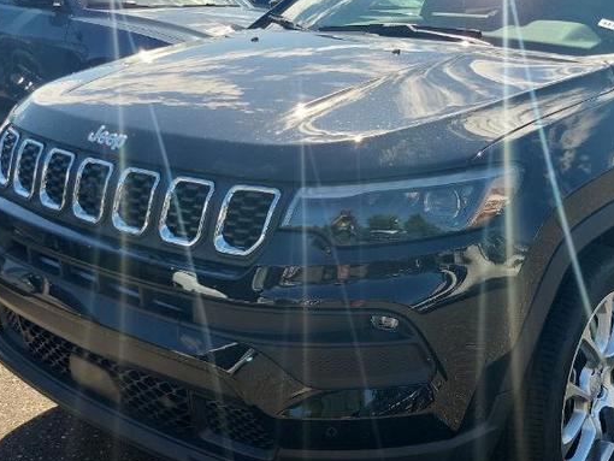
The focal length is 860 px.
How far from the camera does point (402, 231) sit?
1879mm

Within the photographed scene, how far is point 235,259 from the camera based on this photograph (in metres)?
1.93

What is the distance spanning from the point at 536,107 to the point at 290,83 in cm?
68

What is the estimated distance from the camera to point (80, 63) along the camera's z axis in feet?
19.6

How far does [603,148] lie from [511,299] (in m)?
0.59

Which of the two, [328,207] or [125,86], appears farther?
[125,86]

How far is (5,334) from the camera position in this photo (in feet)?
9.07

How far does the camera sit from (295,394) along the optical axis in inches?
75.7

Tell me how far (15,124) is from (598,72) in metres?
1.74

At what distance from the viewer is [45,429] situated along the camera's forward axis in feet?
10.2

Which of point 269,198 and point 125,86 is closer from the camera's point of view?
point 269,198

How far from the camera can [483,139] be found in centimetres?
198

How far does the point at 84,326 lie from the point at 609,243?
150 centimetres

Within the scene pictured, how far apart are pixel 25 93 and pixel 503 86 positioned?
489 centimetres

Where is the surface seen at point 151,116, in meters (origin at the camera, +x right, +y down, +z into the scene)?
(-0.40, -0.30, 2.24)

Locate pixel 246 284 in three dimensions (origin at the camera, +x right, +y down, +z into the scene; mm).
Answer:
(-131, 118, 1910)

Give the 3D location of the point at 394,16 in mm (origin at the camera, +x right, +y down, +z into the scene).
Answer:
(327, -805, 3165)

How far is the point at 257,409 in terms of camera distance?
6.52 ft

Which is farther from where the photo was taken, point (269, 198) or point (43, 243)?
point (43, 243)

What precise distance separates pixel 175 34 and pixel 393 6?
9.63 feet

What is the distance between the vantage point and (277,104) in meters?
2.21
